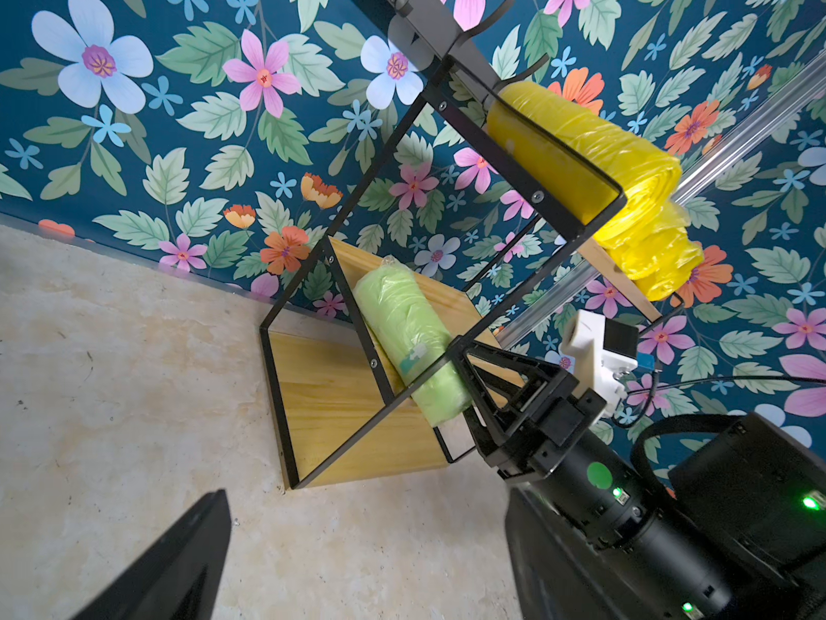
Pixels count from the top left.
**Given that the light green roll located at column 407, row 326 won't move, must the yellow roll located at column 630, row 160 go left or right to reach it?
(A) right (B) left**
(B)

**The light green roll located at column 407, row 326 doesn't move. Which direction in the frame, up or down, does the yellow roll located at column 630, row 160 have to travel to reach it?
(A) down (B) up**
(A)

